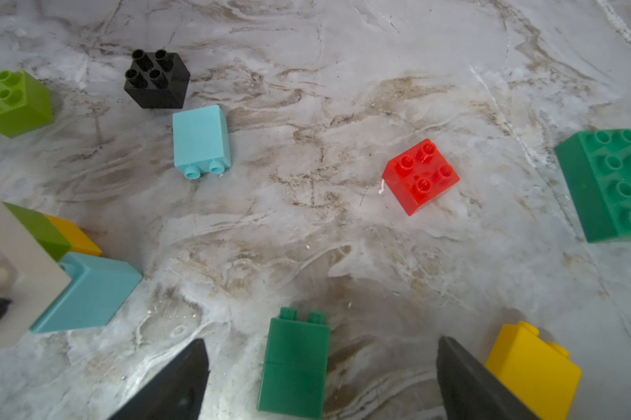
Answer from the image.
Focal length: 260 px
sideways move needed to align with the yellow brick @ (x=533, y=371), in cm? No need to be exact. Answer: right 10cm
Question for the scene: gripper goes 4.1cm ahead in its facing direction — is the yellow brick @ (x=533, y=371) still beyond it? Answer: nope
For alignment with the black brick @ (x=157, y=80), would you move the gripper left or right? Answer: left
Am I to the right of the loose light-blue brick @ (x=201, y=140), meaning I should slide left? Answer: yep
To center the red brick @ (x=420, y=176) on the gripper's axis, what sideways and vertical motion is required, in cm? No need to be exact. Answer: right 6cm, then up 3cm
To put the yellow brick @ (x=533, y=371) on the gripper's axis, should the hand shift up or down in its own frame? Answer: down
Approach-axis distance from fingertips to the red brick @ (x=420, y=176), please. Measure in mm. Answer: roughly 85mm
